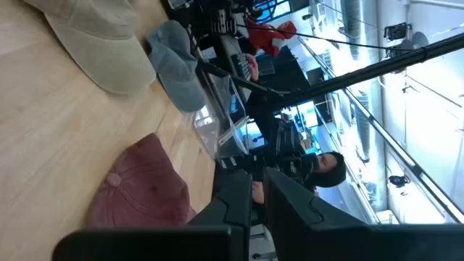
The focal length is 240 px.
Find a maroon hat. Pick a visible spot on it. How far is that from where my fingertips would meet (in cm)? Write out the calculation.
Where the fingertips would meet: at (255, 174), depth ~ 11.0 cm
Maroon hat: at (142, 194), depth ~ 31.9 cm
Ahead = object depth - fingertip depth = 31.9 - 11.0 = 20.9 cm
Right of the fingertips ~ -13.5 cm
Down from the fingertips ~ 6.5 cm
Distance = sqrt(ahead**2 + right**2 + down**2) = sqrt(20.9**2 + (-13.5)**2 + 6.5**2) = 25.7 cm
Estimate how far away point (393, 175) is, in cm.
425.8
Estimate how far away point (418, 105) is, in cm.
349.6
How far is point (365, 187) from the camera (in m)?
4.669
